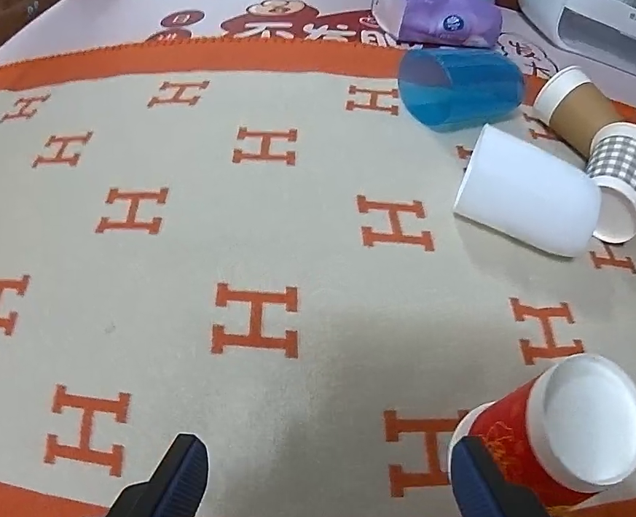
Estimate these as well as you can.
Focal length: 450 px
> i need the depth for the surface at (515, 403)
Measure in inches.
roughly 6.1 in
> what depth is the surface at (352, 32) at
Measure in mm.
roughly 495 mm
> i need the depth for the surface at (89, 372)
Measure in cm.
roughly 21.7 cm
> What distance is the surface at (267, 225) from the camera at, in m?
roughly 0.287 m
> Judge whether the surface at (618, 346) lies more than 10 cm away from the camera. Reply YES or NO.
YES
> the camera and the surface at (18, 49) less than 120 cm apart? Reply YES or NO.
YES
